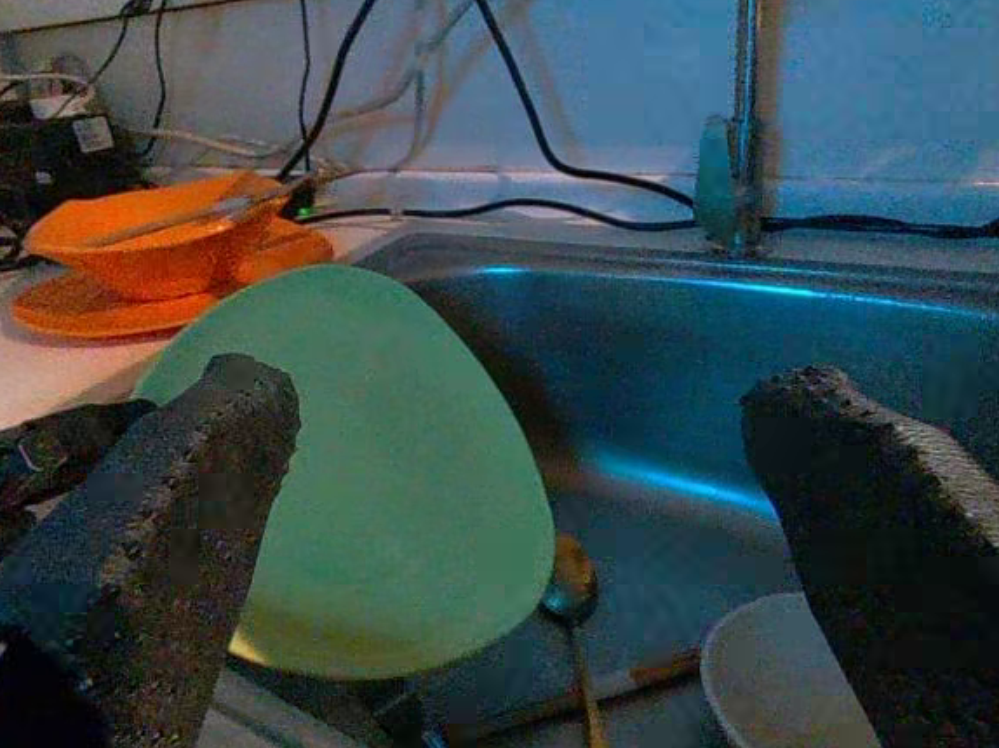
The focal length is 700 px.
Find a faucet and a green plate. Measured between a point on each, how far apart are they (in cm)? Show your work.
Faucet: pixel (730, 187), depth ≈ 42.4 cm
Green plate: pixel (409, 543), depth ≈ 34.0 cm
Gap in the image plane ≈ 27.0 cm
Depth gap = 42.4 - 34.0 = 8.4 cm
Distance = sqrt(gap in the image plane^2 + depth gap^2) = sqrt(27.0^2 + 8.4^2) = 28.3 cm
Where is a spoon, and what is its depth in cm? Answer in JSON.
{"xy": [571, 594], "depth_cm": 42.6}
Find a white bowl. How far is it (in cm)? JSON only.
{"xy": [780, 694], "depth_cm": 33.0}
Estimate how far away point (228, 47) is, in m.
0.654
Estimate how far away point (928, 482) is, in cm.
6.8
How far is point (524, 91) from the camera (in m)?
0.463
